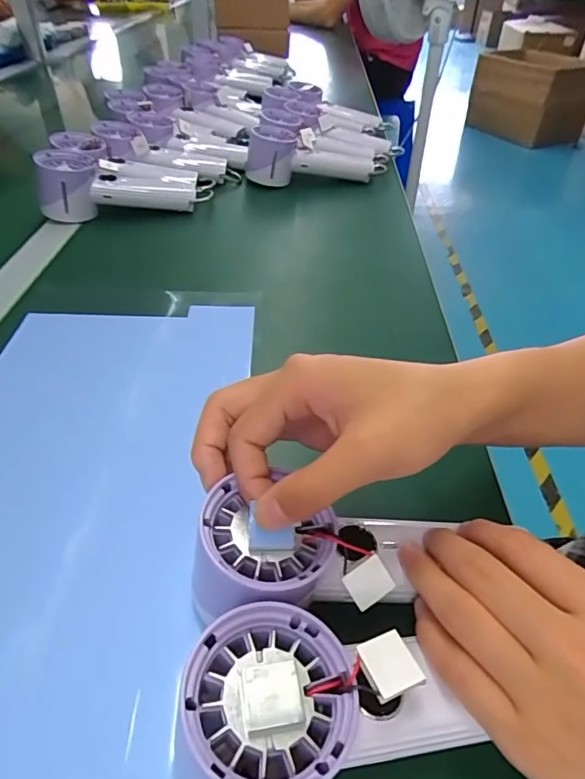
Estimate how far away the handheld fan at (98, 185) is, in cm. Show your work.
Edges: (37, 195), (211, 195)
True size ≈ 20.9 cm
Apparent size = 211 - 37 = 174 px
Focal length ≈ 500 px
Distance = focal length × true size / apparent size = 500 × 20.9 / 174 = 60.1 cm
